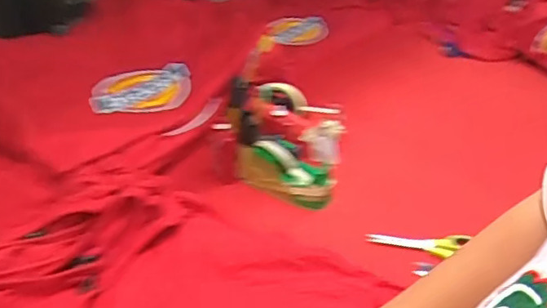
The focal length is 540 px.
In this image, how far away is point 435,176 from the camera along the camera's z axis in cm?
135.0

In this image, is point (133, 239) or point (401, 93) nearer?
point (133, 239)

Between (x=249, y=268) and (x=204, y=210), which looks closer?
(x=249, y=268)

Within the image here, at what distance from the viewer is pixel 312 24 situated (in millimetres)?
1525

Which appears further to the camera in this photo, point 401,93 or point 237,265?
point 401,93

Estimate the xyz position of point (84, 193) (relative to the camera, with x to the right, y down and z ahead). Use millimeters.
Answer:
(-266, 55, 759)

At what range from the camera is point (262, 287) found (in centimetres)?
74.7

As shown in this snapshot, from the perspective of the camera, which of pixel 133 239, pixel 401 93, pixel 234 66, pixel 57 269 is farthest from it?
pixel 401 93

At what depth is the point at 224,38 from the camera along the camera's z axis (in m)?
1.246

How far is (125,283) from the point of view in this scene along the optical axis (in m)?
0.721

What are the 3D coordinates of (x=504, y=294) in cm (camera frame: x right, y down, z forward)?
(13.9, 8.4, 31.8)

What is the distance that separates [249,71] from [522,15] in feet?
2.821

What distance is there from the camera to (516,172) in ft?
4.412

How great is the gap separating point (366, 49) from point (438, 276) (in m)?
1.006

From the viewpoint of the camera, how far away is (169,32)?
1153 millimetres

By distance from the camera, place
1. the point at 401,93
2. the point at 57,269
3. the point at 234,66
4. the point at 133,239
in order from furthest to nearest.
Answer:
the point at 401,93, the point at 234,66, the point at 133,239, the point at 57,269

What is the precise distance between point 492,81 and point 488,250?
3.305 feet

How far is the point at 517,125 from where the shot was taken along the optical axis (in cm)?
135.8

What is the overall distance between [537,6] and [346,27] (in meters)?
0.521

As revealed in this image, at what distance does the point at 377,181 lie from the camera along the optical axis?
4.348 feet

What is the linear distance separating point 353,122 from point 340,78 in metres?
0.115

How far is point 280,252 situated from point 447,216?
0.704 meters

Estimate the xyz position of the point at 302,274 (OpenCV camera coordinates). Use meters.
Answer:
(0.042, 0.171, 0.758)
